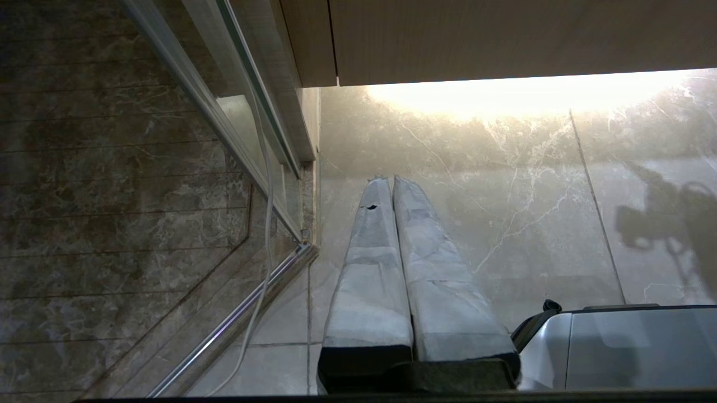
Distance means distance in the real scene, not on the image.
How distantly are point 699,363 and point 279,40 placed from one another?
610 millimetres

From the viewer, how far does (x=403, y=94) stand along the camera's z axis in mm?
821

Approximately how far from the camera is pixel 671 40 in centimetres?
51.5

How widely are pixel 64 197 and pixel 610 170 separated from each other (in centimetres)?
112.7

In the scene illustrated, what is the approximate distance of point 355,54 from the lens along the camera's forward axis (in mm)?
527

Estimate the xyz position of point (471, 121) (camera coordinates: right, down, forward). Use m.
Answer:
(0.263, -0.206, 0.791)

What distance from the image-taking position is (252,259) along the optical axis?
67.5cm

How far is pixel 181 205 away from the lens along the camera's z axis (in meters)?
0.721

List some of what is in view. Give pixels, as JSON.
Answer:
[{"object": "glass shower door", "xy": [234, 111]}, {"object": "white cord", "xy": [270, 185]}]

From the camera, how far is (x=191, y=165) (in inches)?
29.66

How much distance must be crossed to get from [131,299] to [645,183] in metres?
1.029

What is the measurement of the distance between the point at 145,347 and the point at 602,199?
90.7cm

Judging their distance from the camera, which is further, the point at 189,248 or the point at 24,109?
the point at 24,109

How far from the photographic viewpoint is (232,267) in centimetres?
67.6

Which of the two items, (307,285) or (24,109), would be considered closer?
(307,285)

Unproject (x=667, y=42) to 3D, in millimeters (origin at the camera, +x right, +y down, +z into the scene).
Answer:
(465, -255, 517)

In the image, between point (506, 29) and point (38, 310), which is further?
point (38, 310)

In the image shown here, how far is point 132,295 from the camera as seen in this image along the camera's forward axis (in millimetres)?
658
